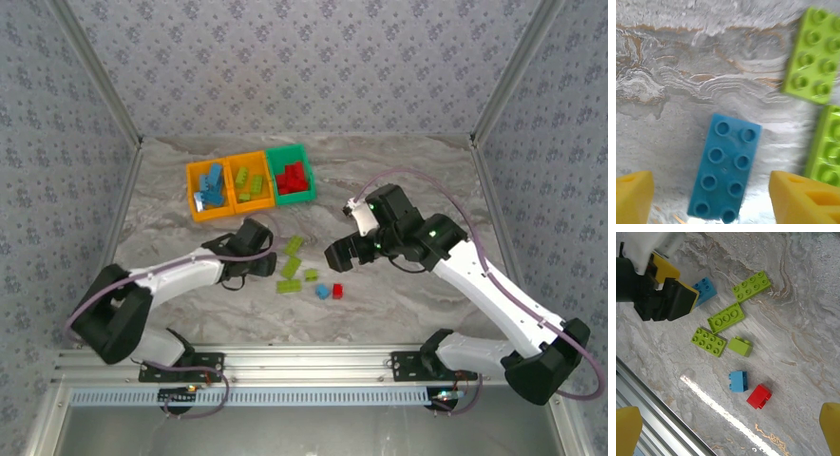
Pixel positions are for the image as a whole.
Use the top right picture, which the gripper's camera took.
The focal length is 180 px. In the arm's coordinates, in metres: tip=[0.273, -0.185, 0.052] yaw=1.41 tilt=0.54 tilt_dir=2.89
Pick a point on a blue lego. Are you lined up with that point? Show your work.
Blue lego: at (723, 174)
Where the gripper would land: (709, 174)
Offset right in the picture ≈ 0.009 m
Offset up in the picture ≈ 0.000 m
Picture right, in the arm's axes = (cos(yaw), sin(yaw)) = (cos(1.41), sin(1.41)) = (0.160, 0.987)
Picture up, in the arm's axes = (-sin(yaw), cos(yaw)) = (-0.987, 0.160)
Move = offset right · picture right + offset up · picture up = 0.009 · (0.160, 0.987) + 0.000 · (-0.987, 0.160) = (0.001, 0.009) m
Goal = tip + move = (0.273, -0.185) + (0.001, 0.009) = (0.274, -0.176) m
Length of the move = √(0.001² + 0.009²) = 0.009 m
Lined up (within 0.02 m)? 0.009 < 0.02, so yes
